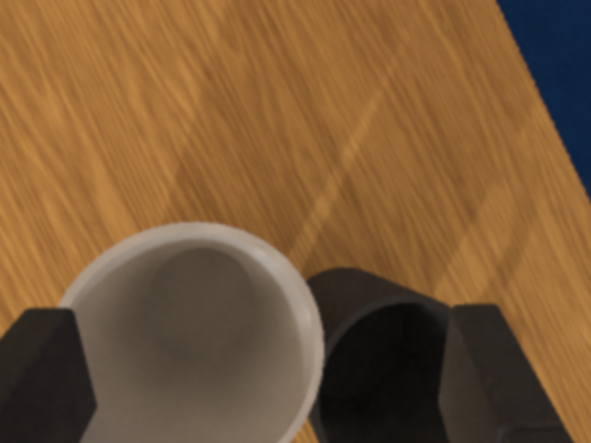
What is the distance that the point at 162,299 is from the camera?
0.249 meters

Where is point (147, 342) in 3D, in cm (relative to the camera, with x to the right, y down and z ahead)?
(-6.8, 5.5, 23.4)

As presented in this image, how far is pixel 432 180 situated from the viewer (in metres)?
0.274

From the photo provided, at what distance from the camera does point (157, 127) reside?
250 mm

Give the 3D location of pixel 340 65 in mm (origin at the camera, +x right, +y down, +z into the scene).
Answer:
(26, -90, 264)

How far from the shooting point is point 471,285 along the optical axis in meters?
0.280

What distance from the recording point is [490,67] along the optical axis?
0.278 meters

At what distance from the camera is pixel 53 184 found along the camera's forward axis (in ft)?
0.797

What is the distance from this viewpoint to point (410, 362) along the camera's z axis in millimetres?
253

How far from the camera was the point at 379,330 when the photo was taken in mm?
267
